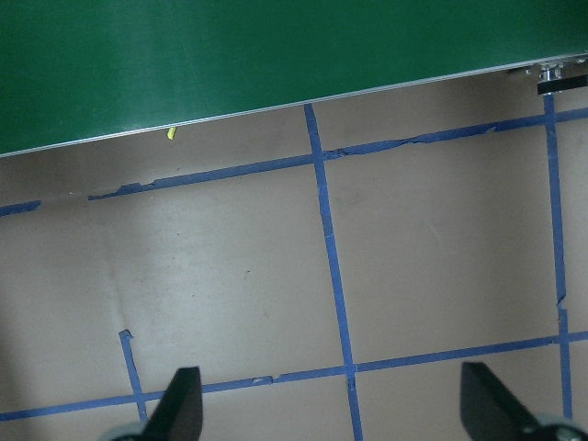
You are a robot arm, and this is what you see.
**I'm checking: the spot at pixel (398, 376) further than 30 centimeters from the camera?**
Yep

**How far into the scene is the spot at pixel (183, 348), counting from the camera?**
48.8 centimeters

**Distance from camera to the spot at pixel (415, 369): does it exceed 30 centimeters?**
Yep

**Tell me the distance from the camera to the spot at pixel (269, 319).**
48.0 centimeters

